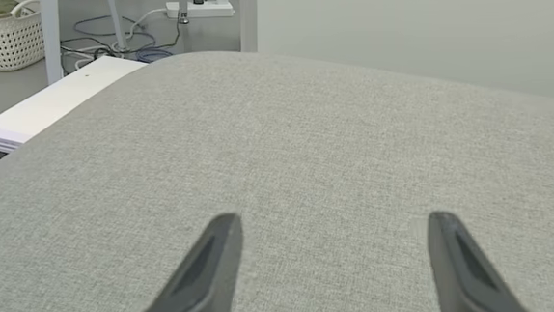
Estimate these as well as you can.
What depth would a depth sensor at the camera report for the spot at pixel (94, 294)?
That's 239 millimetres.

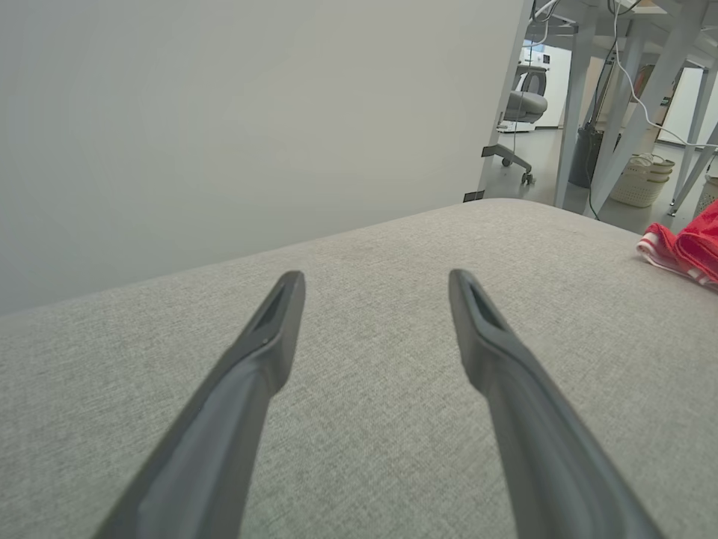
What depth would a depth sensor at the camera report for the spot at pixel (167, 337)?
That's 194 millimetres.

